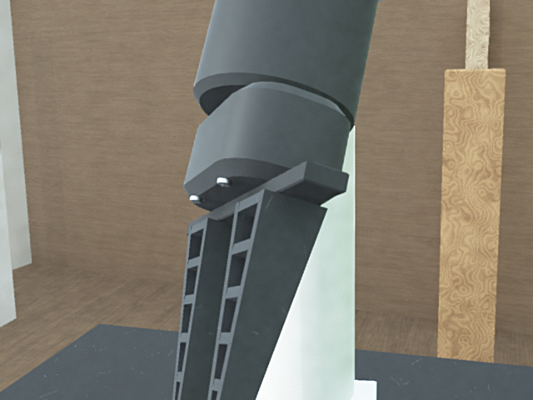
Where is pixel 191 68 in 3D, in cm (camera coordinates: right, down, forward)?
(-41.4, -72.9, 416.8)

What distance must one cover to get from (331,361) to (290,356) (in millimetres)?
31

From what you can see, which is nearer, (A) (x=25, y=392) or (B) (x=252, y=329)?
(B) (x=252, y=329)

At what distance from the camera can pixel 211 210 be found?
0.946 feet

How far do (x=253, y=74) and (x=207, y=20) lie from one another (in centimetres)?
394.7

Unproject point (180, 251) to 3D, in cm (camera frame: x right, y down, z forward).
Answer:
(-51.0, 30.3, 443.4)

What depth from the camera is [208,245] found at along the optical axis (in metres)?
0.272

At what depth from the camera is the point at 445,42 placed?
11.548 feet

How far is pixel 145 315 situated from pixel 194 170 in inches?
149.39

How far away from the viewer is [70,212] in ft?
15.635

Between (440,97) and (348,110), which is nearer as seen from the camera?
(348,110)

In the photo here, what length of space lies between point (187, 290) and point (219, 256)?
0.022 metres

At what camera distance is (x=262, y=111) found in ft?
0.764

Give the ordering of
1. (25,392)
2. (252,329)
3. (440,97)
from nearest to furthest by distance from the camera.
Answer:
(252,329) → (25,392) → (440,97)

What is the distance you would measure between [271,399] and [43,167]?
4476mm

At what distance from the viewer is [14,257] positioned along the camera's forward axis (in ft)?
15.935

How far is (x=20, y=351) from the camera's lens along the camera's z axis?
11.533ft

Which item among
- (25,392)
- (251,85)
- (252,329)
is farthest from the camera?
(25,392)

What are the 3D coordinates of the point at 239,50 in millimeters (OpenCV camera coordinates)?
(-9, -50, 249)

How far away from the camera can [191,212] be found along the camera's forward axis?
434.8 centimetres

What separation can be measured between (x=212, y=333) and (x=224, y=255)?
1.12 inches

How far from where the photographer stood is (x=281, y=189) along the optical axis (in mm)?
217

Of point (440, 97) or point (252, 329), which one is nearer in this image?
point (252, 329)
